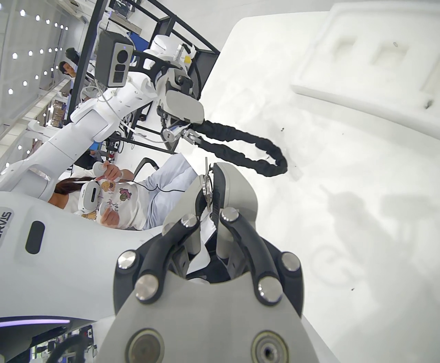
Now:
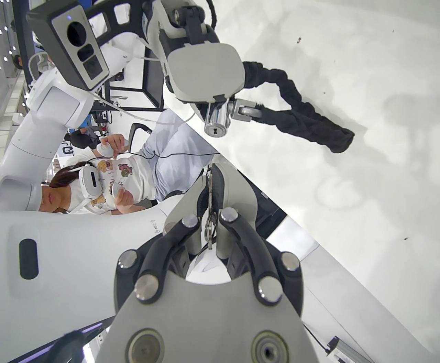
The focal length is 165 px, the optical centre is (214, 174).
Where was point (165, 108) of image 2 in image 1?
[175, 152]
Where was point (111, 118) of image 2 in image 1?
[122, 148]
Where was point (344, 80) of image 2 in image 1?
[311, 160]
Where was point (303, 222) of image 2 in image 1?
hidden
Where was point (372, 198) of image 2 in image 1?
[327, 250]
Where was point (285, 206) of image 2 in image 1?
hidden
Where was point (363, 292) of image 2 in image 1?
out of view
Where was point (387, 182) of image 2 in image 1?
[338, 238]
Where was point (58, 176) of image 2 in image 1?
[62, 184]
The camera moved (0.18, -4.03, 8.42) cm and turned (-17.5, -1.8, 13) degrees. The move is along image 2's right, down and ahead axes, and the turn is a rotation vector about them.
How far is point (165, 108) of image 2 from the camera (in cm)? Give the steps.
Match in image 1: (175, 152)
Lens distortion: small
Without the rotation = (175, 152) rotated by (17.5, 1.8, -13) degrees = (167, 108)
Shift in x = 167 - 165 = 2 px, too small to triangulate
Estimated depth ≈ 113.9 cm
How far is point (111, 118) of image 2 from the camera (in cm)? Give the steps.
Match in image 1: (122, 148)
Lens distortion: small
Without the rotation = (122, 148) rotated by (17.5, 1.8, -13) degrees = (112, 117)
Shift in x = 112 - 111 = 1 px, too small to triangulate
Estimated depth ≈ 382.4 cm
